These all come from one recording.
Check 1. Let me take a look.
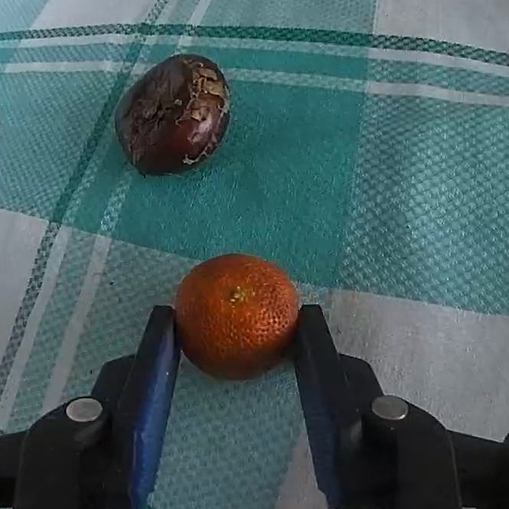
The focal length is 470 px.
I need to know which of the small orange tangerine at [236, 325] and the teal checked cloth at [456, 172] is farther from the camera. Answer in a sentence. Of the small orange tangerine at [236, 325] and the teal checked cloth at [456, 172], the one with the larger depth is the teal checked cloth.
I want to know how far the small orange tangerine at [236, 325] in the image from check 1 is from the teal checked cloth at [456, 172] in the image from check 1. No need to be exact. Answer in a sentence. The real-world distance between the small orange tangerine at [236, 325] in the image from check 1 and the teal checked cloth at [456, 172] in the image from check 1 is approximately 82 mm.
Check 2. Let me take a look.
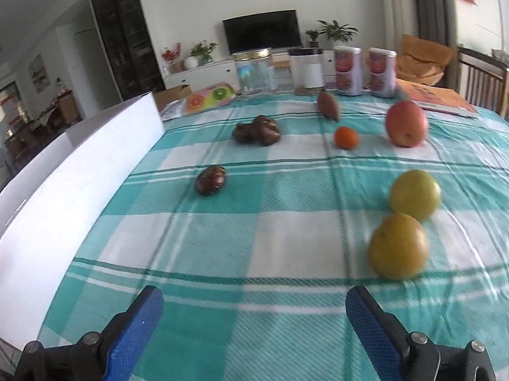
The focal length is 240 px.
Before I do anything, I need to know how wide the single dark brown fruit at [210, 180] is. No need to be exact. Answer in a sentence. The true width of the single dark brown fruit at [210, 180] is 40 mm.
